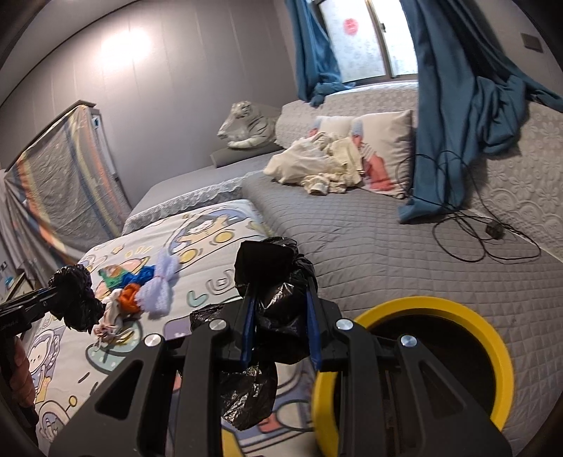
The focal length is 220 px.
What's the distance to the spot at pixel (400, 123) from the camera position? [centimeters] Just the number.
71.0
what depth is the yellow-rimmed trash bin at (422, 309) at
[centimeters] Just the number. (Use 'null' if it's out of view.)
24.5
What's the distance from my viewpoint to the spot at pixel (225, 280)? [centimeters] Just the number.
34.6
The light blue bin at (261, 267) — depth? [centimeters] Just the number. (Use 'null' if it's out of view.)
null
